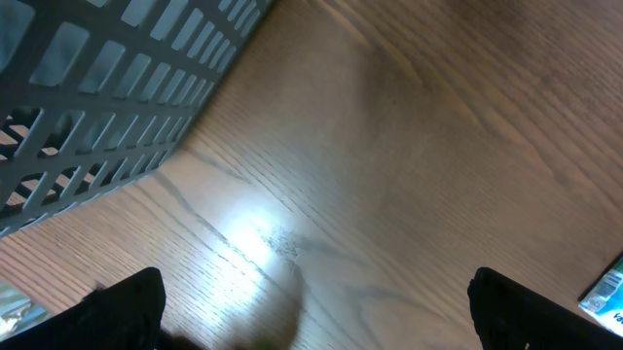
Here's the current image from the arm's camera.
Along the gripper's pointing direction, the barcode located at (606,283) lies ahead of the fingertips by 6.3in.
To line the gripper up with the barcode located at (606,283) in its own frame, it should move 11.3in to the right and 6.2in down.
